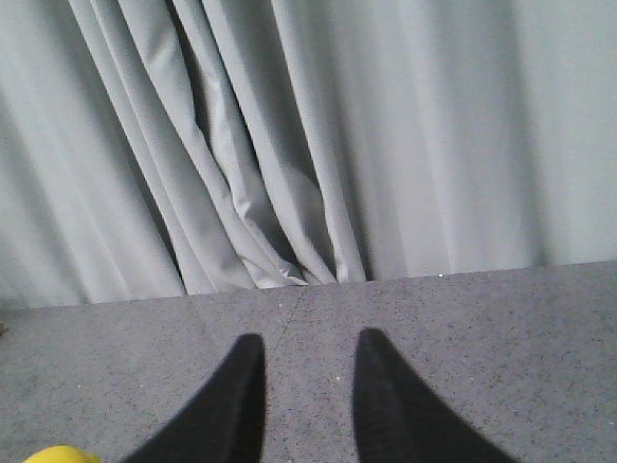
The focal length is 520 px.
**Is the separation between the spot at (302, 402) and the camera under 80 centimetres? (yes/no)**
Yes.

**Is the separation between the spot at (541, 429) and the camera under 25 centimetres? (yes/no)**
No.

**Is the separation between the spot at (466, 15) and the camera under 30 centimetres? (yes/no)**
No.

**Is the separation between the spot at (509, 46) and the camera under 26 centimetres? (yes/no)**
No.

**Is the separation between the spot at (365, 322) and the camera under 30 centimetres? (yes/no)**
No.

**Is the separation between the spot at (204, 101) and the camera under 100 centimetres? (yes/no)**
Yes.

